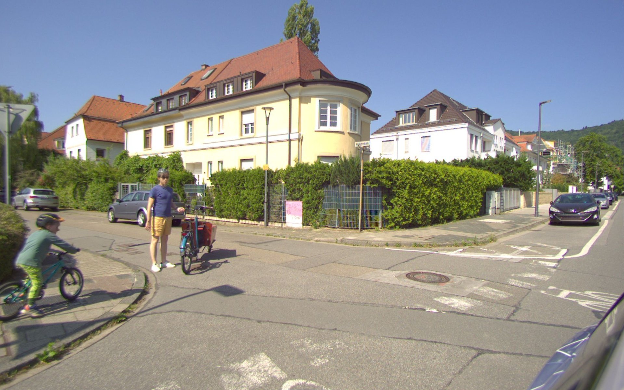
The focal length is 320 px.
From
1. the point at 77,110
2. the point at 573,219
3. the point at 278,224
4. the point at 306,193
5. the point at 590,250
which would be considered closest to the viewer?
the point at 590,250

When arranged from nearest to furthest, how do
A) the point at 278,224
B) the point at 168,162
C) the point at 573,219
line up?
1. the point at 278,224
2. the point at 573,219
3. the point at 168,162

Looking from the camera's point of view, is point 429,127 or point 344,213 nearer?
point 344,213

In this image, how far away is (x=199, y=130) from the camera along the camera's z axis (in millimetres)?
24041

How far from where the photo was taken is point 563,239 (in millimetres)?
9874

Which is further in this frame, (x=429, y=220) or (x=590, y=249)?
(x=429, y=220)

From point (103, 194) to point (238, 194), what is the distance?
1305 cm

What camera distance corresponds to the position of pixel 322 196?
11566 millimetres

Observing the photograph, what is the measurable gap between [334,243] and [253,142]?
42.8 ft

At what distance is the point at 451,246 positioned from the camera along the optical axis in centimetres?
862

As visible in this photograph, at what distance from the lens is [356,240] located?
9.23m

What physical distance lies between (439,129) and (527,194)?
1163 centimetres

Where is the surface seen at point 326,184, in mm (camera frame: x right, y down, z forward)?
(678, -245, 11450)

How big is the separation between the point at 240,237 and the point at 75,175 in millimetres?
19631

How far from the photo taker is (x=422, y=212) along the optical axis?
1185 centimetres

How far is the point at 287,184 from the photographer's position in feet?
40.2

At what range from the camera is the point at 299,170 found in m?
12.0

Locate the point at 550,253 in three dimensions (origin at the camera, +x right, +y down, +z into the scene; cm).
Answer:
(576, 141, 766)

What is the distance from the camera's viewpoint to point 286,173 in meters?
12.4

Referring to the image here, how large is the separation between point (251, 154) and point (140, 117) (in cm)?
1403

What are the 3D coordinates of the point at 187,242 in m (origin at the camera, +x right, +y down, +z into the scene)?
(-2.16, 0.88, 5.79)

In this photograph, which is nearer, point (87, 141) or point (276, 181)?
point (276, 181)

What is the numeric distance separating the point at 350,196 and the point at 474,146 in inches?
1166
